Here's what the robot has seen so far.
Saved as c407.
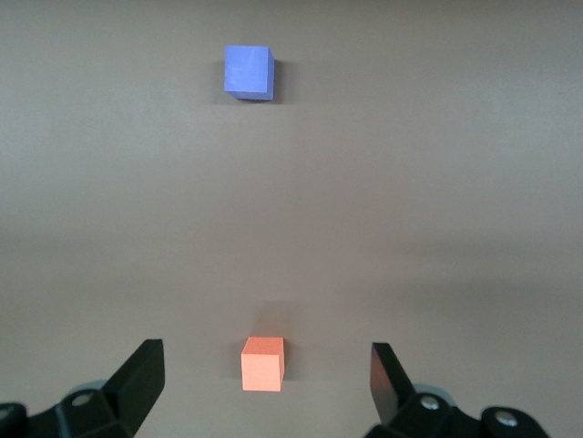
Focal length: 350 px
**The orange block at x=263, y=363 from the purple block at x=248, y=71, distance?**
434 mm

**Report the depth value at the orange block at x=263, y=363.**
553 mm

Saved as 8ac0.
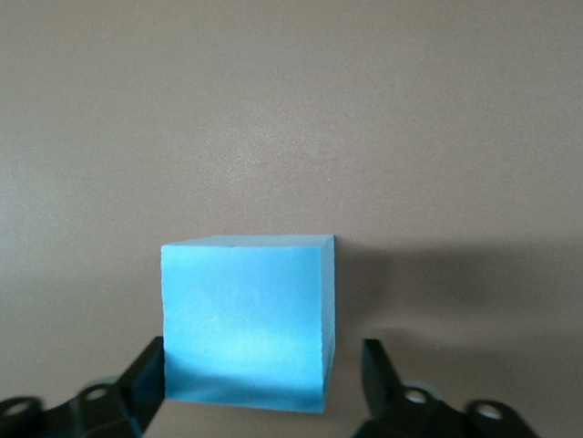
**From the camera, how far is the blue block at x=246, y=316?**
123 mm

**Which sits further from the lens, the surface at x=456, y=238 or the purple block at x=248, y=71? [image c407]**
the surface at x=456, y=238

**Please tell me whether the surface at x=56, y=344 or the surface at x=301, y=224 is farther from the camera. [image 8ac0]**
the surface at x=56, y=344

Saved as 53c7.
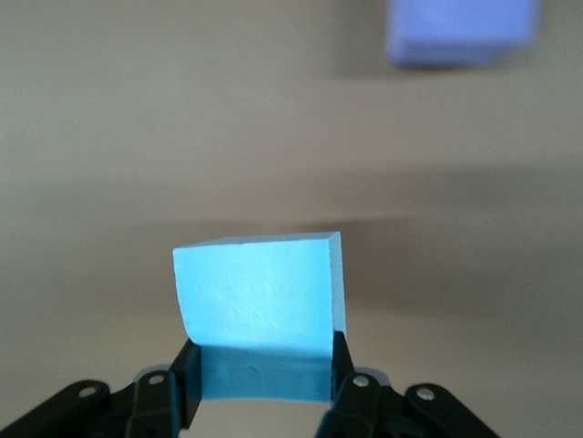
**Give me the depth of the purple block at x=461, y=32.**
173 mm

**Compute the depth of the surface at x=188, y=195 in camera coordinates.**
276 mm

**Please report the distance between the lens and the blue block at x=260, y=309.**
134 mm

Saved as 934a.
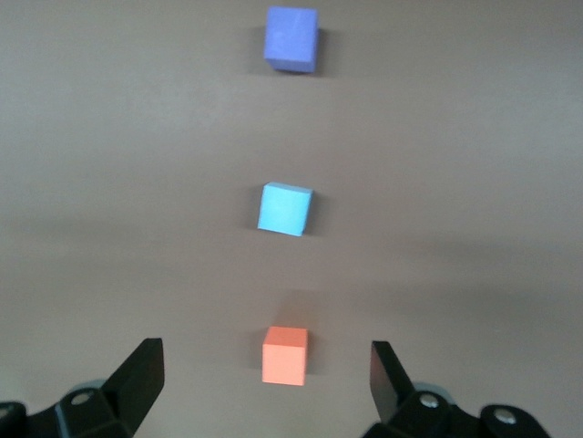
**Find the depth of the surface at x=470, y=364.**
552 mm

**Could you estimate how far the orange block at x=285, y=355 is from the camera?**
520 mm

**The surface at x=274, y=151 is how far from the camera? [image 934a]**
523 mm

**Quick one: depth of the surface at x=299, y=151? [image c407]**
552 mm

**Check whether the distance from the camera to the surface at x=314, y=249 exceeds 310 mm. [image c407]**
yes

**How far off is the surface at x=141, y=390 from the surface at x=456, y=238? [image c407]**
530 mm

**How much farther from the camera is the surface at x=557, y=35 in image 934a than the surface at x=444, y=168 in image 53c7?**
210 mm

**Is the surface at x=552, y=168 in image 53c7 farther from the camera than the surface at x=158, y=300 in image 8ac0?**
yes

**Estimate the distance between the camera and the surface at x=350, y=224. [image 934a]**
532 mm

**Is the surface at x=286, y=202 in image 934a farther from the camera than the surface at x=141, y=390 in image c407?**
yes

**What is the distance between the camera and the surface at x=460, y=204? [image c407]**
546 mm

